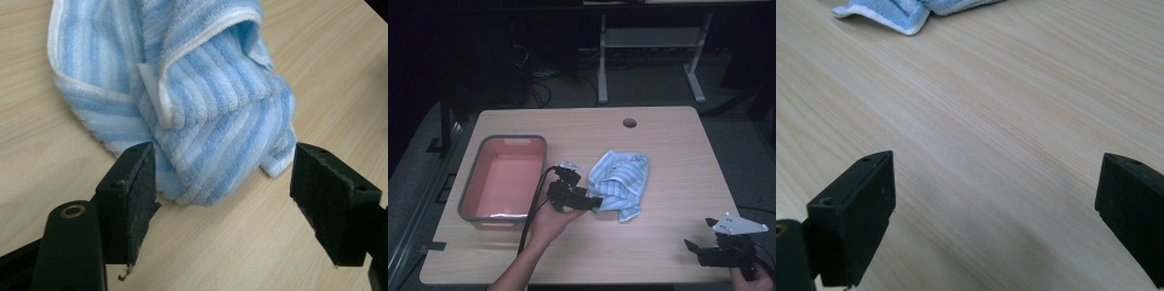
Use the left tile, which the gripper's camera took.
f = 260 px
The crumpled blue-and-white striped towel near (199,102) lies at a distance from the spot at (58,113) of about 9.5 cm.
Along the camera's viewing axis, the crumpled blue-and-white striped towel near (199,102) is 13.3 cm out.
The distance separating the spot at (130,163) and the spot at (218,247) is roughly 10.8 cm.
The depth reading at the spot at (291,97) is 17.3 cm.
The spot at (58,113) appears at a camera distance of 16.9 cm.
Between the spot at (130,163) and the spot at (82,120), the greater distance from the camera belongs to the spot at (82,120).
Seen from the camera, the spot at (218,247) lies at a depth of 16.7 cm.
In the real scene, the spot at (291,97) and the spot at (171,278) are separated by 13.5 cm, point to point.
